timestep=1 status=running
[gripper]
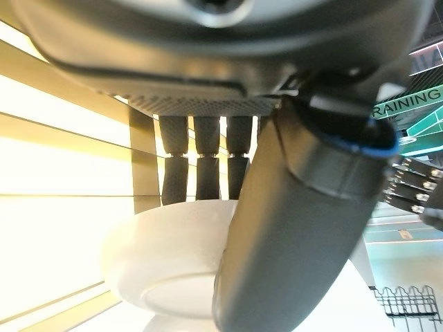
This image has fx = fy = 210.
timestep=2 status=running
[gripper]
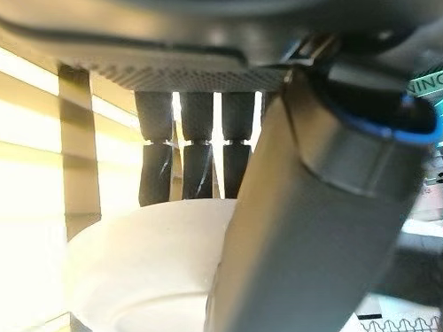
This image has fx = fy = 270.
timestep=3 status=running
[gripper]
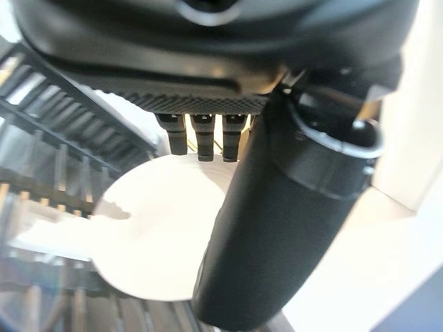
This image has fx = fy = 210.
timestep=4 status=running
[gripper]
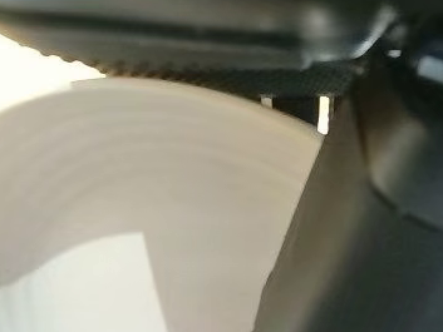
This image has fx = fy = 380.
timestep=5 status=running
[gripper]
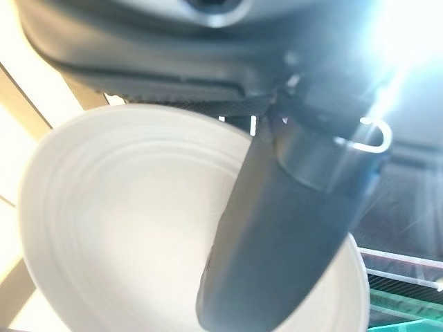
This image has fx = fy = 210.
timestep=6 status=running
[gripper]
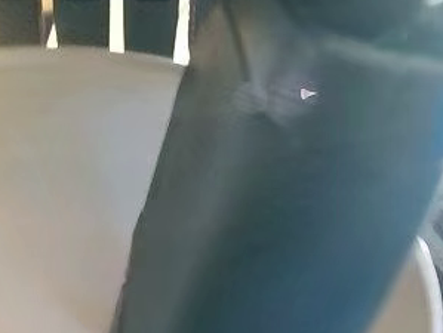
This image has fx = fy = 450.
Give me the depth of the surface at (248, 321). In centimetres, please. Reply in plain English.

The camera is separated from the surface at (248, 321) by 7.1 cm.

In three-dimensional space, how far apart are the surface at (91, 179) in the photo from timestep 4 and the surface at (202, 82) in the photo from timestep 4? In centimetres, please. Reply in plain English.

Straight-line distance, the surface at (91, 179) in the photo from timestep 4 to the surface at (202, 82) in the photo from timestep 4: 5.6 cm.

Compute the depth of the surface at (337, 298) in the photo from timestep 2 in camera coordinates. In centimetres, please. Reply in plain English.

The estimated depth of the surface at (337, 298) in the photo from timestep 2 from the camera is 6.4 cm.

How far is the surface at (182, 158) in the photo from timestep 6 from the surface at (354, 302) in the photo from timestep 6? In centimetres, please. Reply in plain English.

The distance of the surface at (182, 158) in the photo from timestep 6 from the surface at (354, 302) in the photo from timestep 6 is about 3.2 cm.

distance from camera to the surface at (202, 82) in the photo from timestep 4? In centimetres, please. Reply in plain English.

The camera sees the surface at (202, 82) in the photo from timestep 4 at a depth of 8.2 cm.

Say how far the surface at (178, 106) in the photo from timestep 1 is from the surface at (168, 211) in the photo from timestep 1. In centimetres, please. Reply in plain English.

The Euclidean distance from the surface at (178, 106) in the photo from timestep 1 to the surface at (168, 211) in the photo from timestep 1 measures 4.6 cm.

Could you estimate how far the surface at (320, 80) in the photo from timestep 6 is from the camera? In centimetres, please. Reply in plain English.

From the lens, the surface at (320, 80) in the photo from timestep 6 is about 5.1 cm away.

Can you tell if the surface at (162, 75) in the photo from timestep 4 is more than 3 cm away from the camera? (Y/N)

Y

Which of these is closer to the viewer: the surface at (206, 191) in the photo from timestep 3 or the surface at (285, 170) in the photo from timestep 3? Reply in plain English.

Of the surface at (285, 170) in the photo from timestep 3 and the surface at (206, 191) in the photo from timestep 3, the one nearer the lens is the surface at (285, 170) in the photo from timestep 3.

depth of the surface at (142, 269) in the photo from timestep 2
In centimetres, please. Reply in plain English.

The surface at (142, 269) in the photo from timestep 2 sits 9.3 cm from the camera.

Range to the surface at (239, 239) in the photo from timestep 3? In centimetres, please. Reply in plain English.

The surface at (239, 239) in the photo from timestep 3 is at a depth of 6.0 cm.

